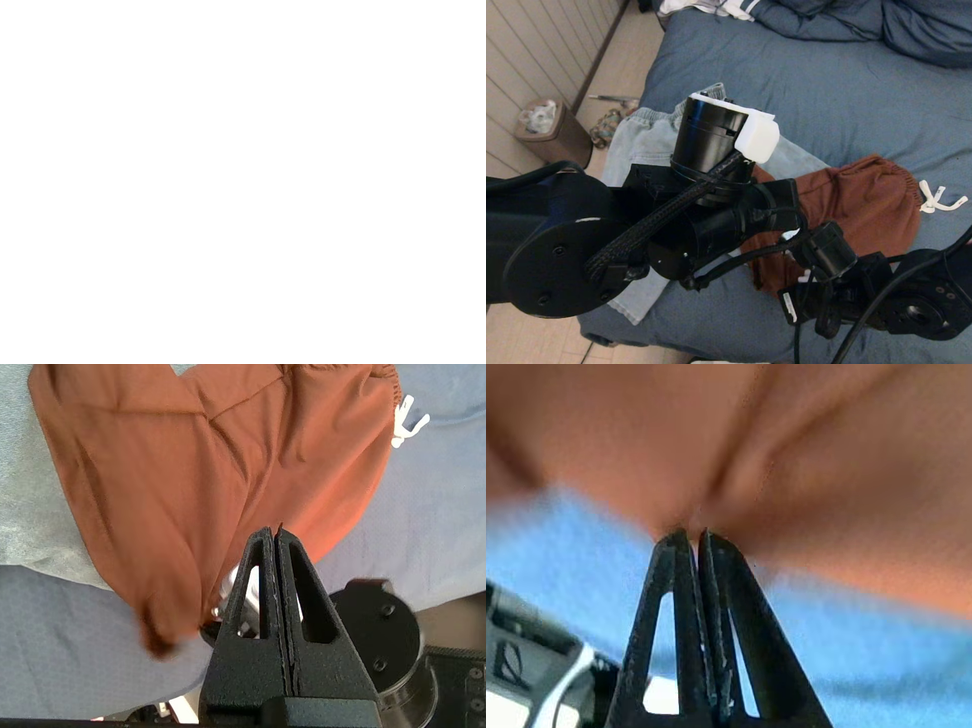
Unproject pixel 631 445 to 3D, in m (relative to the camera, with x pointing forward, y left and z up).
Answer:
(0.134, 0.025, 0.026)

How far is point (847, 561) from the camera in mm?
142

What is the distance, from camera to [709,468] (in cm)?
14.0

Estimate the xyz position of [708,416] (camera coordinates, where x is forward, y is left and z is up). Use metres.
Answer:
(0.131, 0.005, 0.032)

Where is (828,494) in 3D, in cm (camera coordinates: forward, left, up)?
(14.0, -2.4, 1.3)

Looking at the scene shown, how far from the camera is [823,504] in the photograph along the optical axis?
0.461ft

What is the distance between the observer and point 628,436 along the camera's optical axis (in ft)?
0.437

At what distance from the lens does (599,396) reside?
12.9 centimetres

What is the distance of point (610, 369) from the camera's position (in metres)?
0.127

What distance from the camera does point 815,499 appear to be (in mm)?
141

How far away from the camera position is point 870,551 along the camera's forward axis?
0.141 m

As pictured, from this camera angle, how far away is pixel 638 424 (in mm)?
132
